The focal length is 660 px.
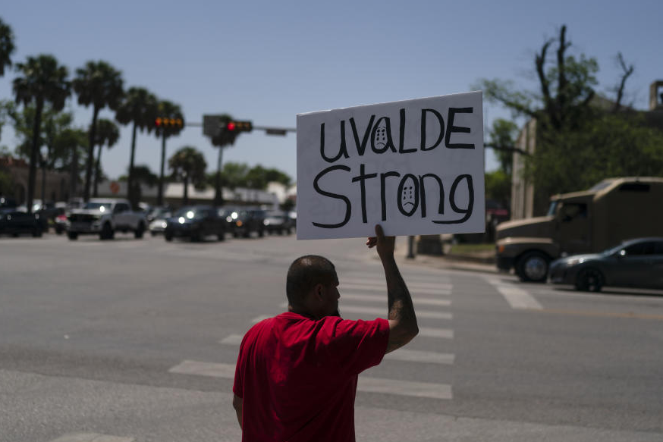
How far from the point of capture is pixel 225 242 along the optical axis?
35.4 meters

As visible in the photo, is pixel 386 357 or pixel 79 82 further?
pixel 79 82

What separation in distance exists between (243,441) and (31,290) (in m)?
11.9

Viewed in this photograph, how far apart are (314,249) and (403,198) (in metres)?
27.8

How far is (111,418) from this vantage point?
18.8ft

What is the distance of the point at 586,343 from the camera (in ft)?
31.1

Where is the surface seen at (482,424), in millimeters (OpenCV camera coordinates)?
(1339, 1807, 5877)

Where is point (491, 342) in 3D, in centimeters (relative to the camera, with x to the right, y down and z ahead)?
(231, 175, 954)

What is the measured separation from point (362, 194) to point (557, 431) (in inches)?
153

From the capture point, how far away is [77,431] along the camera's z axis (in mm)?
5385

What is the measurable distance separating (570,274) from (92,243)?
19745 mm

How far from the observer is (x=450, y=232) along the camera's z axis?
2820 millimetres

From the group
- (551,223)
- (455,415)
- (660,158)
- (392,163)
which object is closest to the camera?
(392,163)

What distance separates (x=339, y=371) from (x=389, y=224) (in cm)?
68

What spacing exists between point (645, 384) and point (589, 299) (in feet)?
24.7

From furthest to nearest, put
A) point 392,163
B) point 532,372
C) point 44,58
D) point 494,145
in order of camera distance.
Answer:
point 44,58
point 494,145
point 532,372
point 392,163

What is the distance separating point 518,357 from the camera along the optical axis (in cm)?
857

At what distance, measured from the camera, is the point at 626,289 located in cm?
1809

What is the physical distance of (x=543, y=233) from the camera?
20.0 m

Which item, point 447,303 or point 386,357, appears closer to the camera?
point 386,357

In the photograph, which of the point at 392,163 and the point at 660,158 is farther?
the point at 660,158

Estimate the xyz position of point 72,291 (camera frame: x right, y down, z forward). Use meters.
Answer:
(-5.16, 1.41, 13.31)

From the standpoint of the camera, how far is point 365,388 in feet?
23.1
